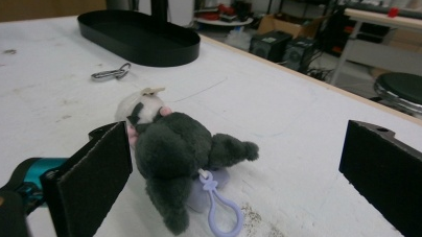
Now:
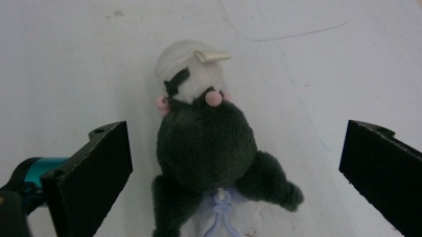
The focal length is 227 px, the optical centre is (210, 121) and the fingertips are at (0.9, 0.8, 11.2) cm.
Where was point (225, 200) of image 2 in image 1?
[209, 178]
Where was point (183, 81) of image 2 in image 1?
[141, 110]
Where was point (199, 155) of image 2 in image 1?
[173, 139]
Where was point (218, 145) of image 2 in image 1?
[183, 128]
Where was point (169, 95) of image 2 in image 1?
[133, 124]
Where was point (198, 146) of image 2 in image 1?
[170, 134]
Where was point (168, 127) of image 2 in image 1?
[142, 139]
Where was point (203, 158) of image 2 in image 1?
[176, 139]
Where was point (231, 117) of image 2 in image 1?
[182, 114]
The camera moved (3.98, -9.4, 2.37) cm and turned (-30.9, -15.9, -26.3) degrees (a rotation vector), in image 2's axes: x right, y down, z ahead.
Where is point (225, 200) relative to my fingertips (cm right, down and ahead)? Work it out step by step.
Match in image 1: (209, 178)
Lens distortion: small
With the camera's turn undone = (209, 178) rotated by (30.9, 15.9, 26.3) degrees = (276, 65)
Disparity in y = 65 - 200 = -135 px
Pixels from centre = 65 - 121 = -56 px
Depth = (focal length * move down - pixels from centre * move ahead) / disparity = (227 * (-9.4) - (-56) * 2.37) / (-135) = (-2133.8 - (-132.72)) / (-135) = -2001.08 / (-135) = 14.8 cm
Right of the camera = (x - centre x) * depth / focal length = (225 - 210) * 14.8 / 227 = 1.0 cm
Down from the camera = (y - centre y) * depth / focal length = (200 - 121) * 14.8 / 227 = 5.2 cm
From the fingertips = (right, down, depth) - fingertips = (1.0, 5.2, 14.8) - (0.9, 0.8, 11.2) = (0.1, 4.4, 3.6) cm
Would the fingertips close on that exact spot? no
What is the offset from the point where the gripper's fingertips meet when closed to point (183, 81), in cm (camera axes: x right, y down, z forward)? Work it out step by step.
Match in image 1: (141, 110)
Lens distortion: small
With the camera's turn undone = (141, 110) rotated by (30.9, 15.9, 26.3) degrees = (244, -45)
Disparity in y = -45 - 81 = -126 px
Pixels from centre = -45 - 121 = -166 px
Depth = (focal length * move down - pixels from centre * move ahead) / disparity = (227 * (-9.4) - (-166) * 2.37) / (-126) = (-2133.8 - (-393.42)) / (-126) = -1740.38 / (-126) = 13.8 cm
Right of the camera = (x - centre x) * depth / focal length = (183 - 210) * 13.8 / 227 = -1.6 cm
Down from the camera = (y - centre y) * depth / focal length = (81 - 121) * 13.8 / 227 = -2.4 cm
From the fingertips = (right, down, depth) - fingertips = (-1.6, -2.4, 13.8) - (0.9, 0.8, 11.2) = (-2.5, -3.2, 2.6) cm
Would the fingertips close on that exact spot? no
